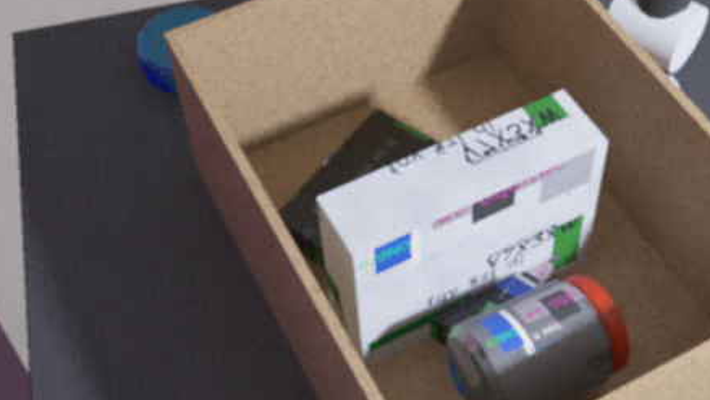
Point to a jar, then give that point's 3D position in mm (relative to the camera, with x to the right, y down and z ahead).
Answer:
(537, 352), at (121, 100, 745)

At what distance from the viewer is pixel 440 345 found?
2.812 feet

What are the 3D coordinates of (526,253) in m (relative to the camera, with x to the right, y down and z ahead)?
(0.128, 0.040, 0.837)

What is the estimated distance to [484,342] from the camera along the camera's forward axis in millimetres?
745

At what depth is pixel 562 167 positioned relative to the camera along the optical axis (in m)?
0.770

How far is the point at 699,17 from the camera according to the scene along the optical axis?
2.825 ft

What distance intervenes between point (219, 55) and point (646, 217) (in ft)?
1.182

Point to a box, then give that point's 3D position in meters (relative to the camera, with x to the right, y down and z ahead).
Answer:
(460, 222), at (0.071, 0.015, 0.759)

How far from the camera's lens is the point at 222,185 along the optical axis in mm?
861

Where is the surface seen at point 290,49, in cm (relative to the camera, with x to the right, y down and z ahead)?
(-5.2, -12.1, 89.3)

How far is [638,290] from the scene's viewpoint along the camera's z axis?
2.878 ft

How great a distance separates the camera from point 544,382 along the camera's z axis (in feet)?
2.445

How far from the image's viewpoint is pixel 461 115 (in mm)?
985
